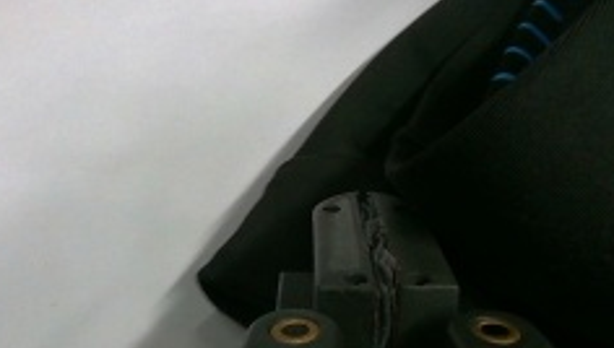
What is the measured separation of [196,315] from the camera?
0.413ft

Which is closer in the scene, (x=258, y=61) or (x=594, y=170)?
(x=594, y=170)

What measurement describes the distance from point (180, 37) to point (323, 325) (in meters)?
0.121

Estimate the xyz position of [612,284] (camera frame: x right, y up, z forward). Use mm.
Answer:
(49, -18, 89)

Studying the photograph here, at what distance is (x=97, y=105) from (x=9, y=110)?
22 mm

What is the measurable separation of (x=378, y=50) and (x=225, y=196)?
2.83 inches

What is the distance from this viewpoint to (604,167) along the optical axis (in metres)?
0.090

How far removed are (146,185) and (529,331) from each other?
100 millimetres

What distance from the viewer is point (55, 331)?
0.396 feet

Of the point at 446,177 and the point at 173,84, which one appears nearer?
the point at 446,177

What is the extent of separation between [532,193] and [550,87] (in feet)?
0.054

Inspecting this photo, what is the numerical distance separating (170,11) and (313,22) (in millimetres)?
44

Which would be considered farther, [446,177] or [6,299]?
[6,299]

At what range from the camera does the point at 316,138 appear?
0.154m

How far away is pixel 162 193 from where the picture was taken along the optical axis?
0.467 ft

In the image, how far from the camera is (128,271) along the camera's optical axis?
0.131m

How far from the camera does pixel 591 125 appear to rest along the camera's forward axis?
9.0 centimetres

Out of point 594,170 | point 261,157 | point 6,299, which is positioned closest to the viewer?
point 594,170

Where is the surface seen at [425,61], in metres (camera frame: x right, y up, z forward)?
(0.035, 0.033, 0.170)

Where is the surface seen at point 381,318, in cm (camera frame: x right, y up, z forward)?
(1.0, -2.0, 7.8)

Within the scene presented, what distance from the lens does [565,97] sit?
8.9 cm

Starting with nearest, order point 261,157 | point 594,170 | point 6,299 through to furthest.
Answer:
point 594,170
point 6,299
point 261,157

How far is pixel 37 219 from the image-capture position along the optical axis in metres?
0.133
